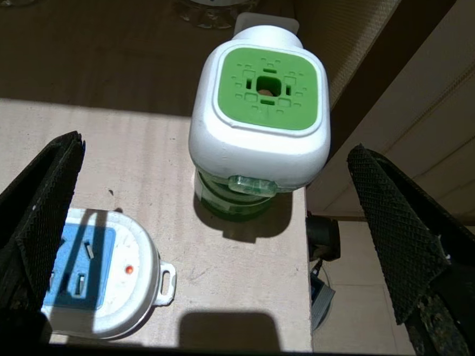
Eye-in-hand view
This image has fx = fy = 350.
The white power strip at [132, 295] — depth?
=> 149 millimeters.
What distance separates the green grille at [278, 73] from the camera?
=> 135 millimeters.
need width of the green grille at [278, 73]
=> 37 millimeters.
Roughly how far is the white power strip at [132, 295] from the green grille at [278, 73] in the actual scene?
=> 109 millimeters.
